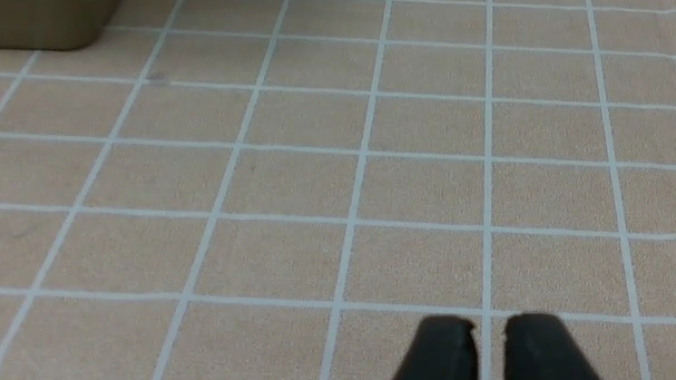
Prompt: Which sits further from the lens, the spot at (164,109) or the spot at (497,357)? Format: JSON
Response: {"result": "spot at (164,109)"}

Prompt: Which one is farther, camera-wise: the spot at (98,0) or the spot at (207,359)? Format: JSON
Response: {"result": "spot at (98,0)"}

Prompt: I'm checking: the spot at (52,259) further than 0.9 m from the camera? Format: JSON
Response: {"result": false}

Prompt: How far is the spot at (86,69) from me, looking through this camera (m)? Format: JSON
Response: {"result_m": 0.443}

